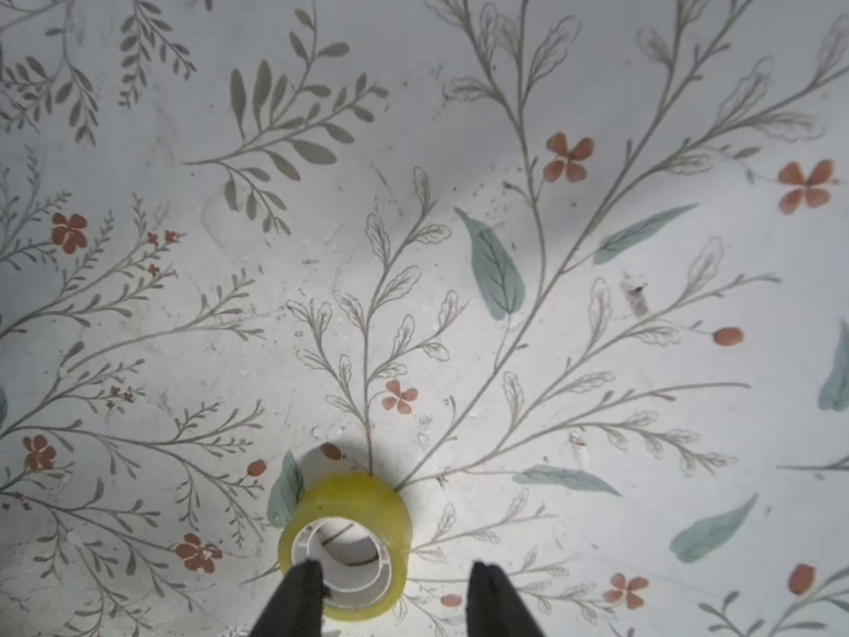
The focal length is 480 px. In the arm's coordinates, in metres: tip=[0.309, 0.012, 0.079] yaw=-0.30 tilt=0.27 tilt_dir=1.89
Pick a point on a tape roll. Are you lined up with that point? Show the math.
Tape roll: at (356, 501)
Where the gripper would land: (437, 420)
Offset right in the image ≈ -0.026 m
Offset up in the image ≈ -0.025 m
Image right, in the arm's axes = (cos(yaw), sin(yaw)) = (cos(-0.30), sin(-0.30)) = (0.955, -0.296)
Image up, in the arm's axes = (-sin(yaw), cos(yaw)) = (0.296, 0.955)
Move = offset right × image right + offset up × image up = -0.026 × (0.955, -0.296) + (-0.025) × (0.296, 0.955) = (-0.032, -0.016) m
New position = tip + move = (0.309, 0.012) + (-0.032, -0.016) = (0.277, -0.004) m
Length of the move = √((-0.032)² + (-0.016)²) = 0.036 m
Lined up (within 0.02 m)? 0.036 ≥ 0.02, so no
